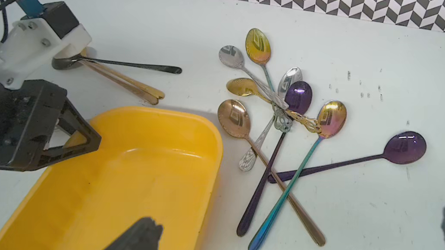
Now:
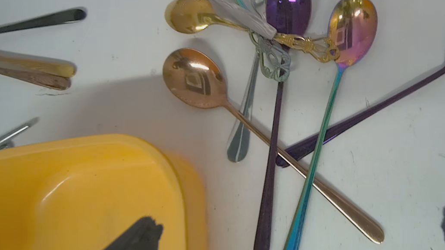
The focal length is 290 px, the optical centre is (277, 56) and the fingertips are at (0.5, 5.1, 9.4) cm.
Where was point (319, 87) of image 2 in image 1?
[304, 145]
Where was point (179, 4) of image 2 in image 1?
[236, 81]
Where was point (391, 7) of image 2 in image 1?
[356, 116]
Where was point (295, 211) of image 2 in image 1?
[270, 211]
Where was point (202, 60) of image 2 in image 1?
[242, 108]
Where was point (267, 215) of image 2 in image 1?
[252, 208]
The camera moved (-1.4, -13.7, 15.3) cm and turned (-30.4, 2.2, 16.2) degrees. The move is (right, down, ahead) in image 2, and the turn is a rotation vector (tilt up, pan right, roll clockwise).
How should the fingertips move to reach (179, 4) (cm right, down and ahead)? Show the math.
Match in image 1: (236, 81)
Lens distortion: small, but non-square pixels can throw off triangulation
Estimated depth ≈ 27.1 cm
Right of the camera ≈ -9.2 cm
Down from the camera ≈ -4.6 cm
Offset = (right, down, depth) - fingertips = (-9.2, -4.6, 27.1) - (0.5, 5.1, 9.4) = (-9.7, -9.7, 17.7) cm
Between the fingers? no
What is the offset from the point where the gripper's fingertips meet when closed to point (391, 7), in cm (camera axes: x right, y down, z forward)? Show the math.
Match in image 1: (356, 116)
Lens distortion: small, but non-square pixels can throw off triangulation
Estimated depth ≈ 26.1 cm
Right of the camera ≈ 10.2 cm
Down from the camera ≈ -4.1 cm
Offset = (right, down, depth) - fingertips = (10.2, -4.1, 26.1) - (0.5, 5.1, 9.4) = (9.7, -9.2, 16.7) cm
Between the fingers? no
